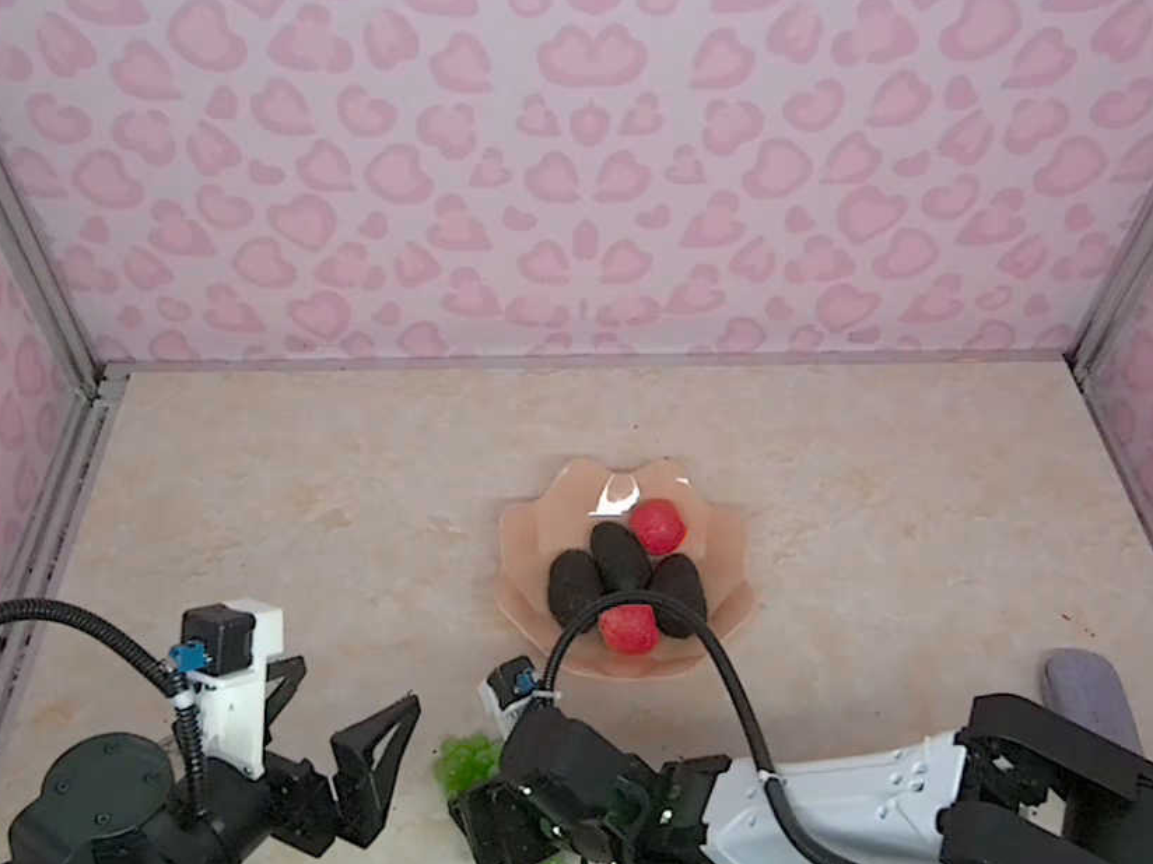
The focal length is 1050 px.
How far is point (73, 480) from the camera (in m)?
1.16
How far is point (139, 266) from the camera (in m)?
1.17
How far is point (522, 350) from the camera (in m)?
1.26
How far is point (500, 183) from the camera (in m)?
1.09
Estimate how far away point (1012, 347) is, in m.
1.26
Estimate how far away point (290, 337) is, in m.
1.25
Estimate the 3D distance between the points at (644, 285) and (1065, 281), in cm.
47.7
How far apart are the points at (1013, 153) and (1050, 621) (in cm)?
47.0
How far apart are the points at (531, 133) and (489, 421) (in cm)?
31.7
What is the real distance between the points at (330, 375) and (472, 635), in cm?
40.2
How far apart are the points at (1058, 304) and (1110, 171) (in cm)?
18.1
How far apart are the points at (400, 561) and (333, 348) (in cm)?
32.1
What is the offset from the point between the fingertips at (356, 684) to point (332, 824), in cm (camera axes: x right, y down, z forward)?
-0.1, 6.3, -7.4
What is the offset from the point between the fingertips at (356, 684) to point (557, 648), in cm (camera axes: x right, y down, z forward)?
13.1, -0.1, 12.0
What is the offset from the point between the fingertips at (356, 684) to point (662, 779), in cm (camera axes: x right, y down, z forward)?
20.0, 7.3, 3.9
